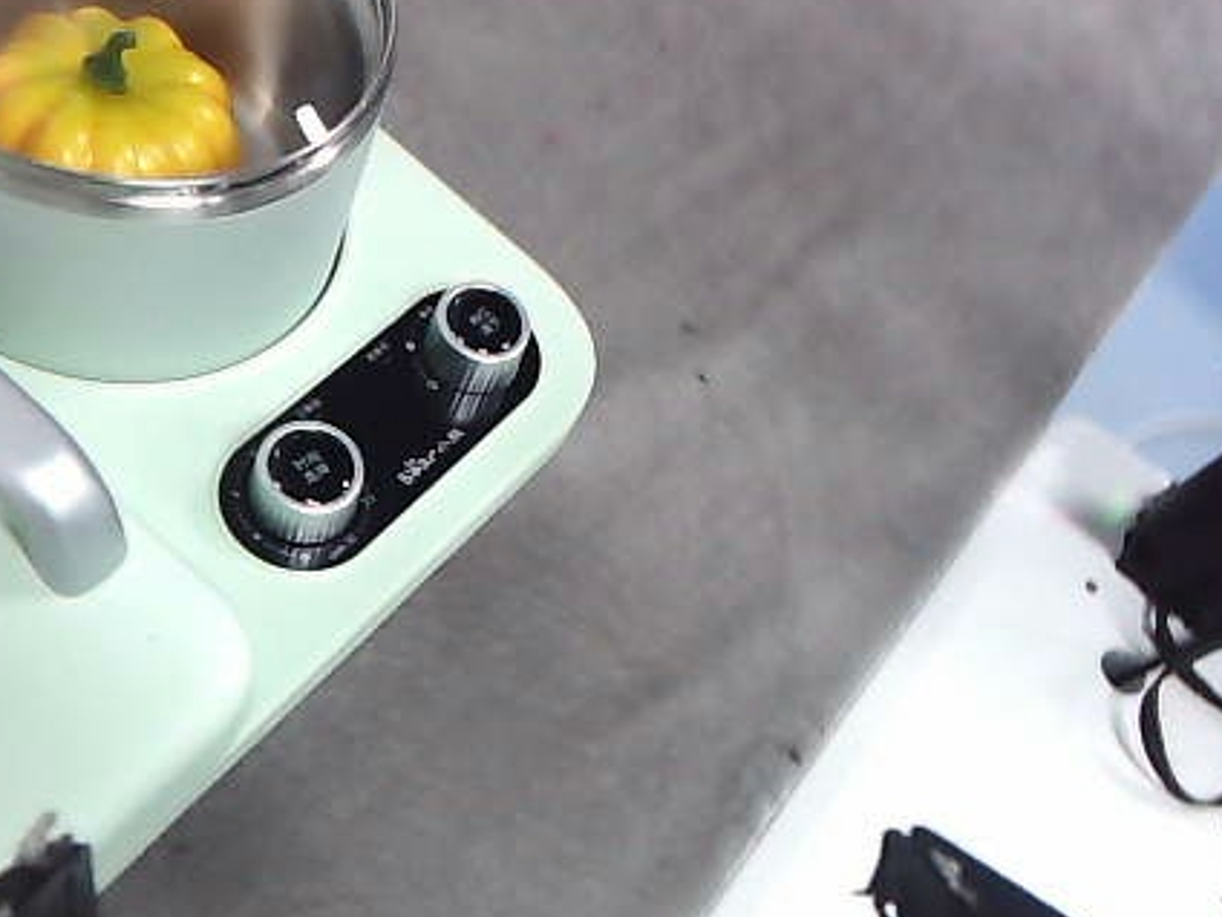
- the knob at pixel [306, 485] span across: 3.4 cm.
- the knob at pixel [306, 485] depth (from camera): 39.1 cm.
